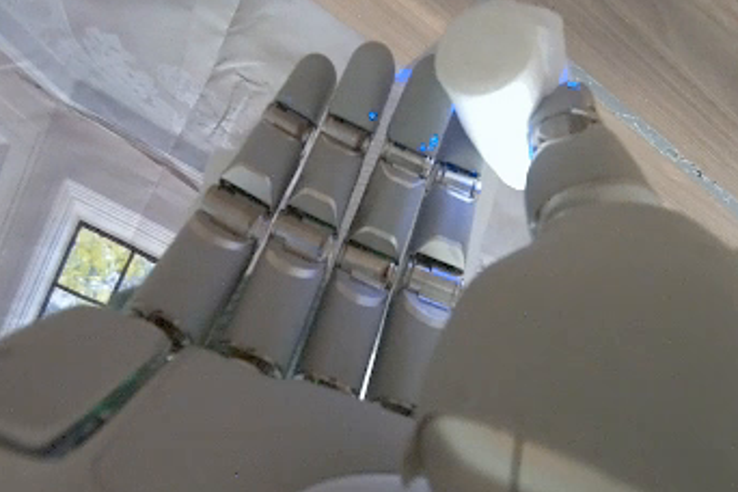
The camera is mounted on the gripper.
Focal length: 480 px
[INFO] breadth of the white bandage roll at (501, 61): 1.0 inches.
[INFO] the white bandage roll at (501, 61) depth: 4.1 inches.
